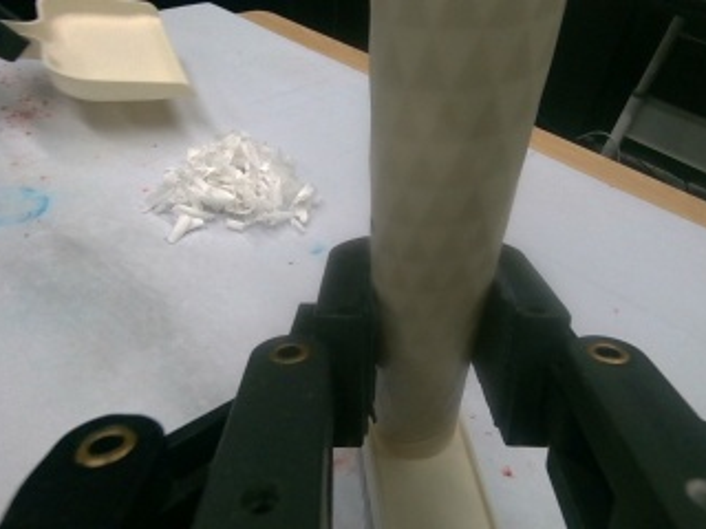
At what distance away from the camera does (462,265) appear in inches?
3.12

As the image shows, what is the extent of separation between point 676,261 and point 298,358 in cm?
39.0

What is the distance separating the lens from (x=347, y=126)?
18.27 inches

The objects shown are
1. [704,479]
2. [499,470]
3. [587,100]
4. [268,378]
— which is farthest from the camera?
[587,100]

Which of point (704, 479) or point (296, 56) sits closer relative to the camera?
point (704, 479)

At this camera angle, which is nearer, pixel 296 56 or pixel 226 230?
pixel 226 230

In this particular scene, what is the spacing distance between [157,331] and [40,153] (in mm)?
211

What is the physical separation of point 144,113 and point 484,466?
1.326 ft

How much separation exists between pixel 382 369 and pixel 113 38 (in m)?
0.481

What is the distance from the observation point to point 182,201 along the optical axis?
0.345 m

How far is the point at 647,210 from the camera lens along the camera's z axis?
1.352 feet

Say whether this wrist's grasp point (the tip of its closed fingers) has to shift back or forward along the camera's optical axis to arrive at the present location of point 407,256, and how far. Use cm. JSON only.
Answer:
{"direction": "back", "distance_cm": 3.2}

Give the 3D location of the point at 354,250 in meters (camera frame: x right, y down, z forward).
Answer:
(0.000, -0.003, 0.104)

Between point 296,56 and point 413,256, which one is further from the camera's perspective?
point 296,56

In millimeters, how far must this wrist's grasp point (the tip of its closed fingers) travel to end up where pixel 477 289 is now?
28

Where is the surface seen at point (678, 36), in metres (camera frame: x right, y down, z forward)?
(0.924, -0.649, 1.297)

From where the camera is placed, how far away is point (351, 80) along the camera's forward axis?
0.546 metres

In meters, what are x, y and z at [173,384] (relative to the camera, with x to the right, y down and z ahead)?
(-0.090, 0.061, 0.246)

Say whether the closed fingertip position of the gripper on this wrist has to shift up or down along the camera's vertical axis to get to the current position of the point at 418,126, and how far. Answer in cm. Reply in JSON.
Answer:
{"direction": "up", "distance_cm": 2.7}

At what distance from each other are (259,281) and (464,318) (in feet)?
0.750

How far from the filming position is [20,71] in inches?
18.52

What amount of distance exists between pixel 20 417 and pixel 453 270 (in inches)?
9.23

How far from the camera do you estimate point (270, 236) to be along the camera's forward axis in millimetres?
336

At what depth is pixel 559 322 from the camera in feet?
0.249

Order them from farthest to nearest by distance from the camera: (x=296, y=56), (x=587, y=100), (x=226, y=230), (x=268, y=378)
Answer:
(x=587, y=100) > (x=296, y=56) > (x=226, y=230) > (x=268, y=378)

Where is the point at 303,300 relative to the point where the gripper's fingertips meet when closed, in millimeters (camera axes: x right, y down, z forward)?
(-46, 14, 183)

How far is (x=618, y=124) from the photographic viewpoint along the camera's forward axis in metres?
1.486
